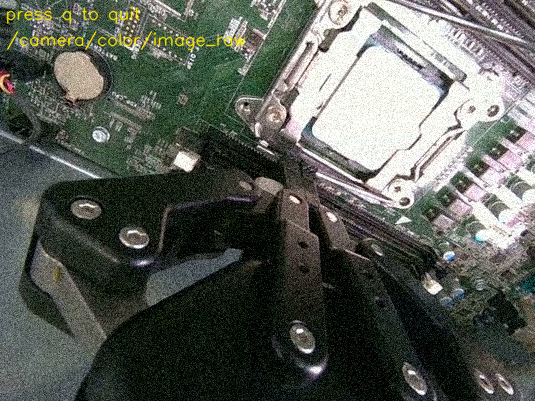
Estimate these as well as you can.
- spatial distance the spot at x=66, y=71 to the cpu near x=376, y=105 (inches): 5
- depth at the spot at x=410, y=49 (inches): 5
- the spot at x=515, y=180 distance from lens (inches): 6
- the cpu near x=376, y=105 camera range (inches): 5
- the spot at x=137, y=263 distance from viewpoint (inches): 3
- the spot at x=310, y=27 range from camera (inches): 5
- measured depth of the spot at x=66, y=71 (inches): 5
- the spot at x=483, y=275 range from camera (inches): 8
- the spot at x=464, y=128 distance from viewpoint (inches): 6
